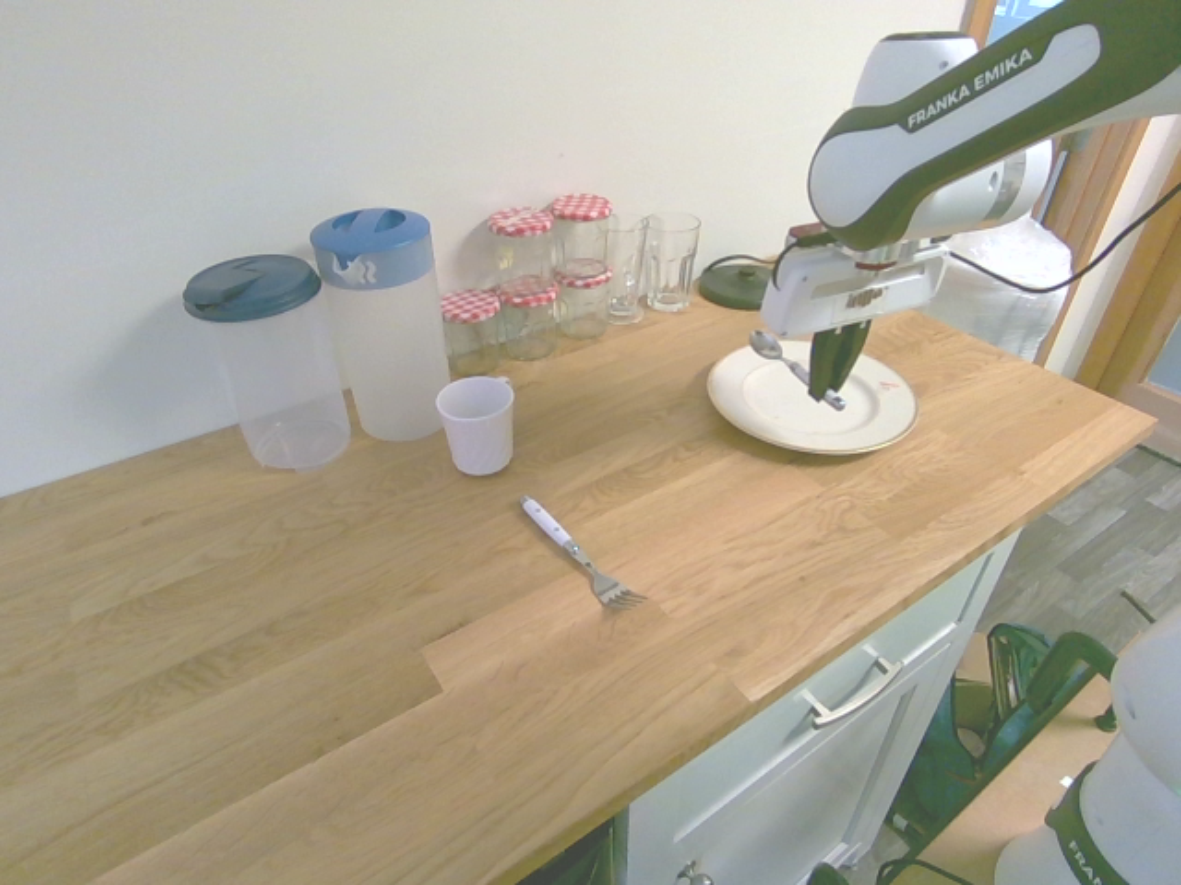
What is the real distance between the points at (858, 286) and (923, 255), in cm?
6.5
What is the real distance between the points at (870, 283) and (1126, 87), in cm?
33.3
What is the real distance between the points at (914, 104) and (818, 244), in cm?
19.7
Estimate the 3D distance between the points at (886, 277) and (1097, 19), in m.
0.342
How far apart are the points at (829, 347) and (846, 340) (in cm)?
2.6
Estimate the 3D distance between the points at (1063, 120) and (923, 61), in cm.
19.8
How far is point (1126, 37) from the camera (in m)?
0.350
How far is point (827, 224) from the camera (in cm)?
53.2
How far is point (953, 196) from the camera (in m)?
0.501
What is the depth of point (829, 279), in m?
0.662
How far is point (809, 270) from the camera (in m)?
0.645
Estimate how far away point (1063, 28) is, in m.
0.372
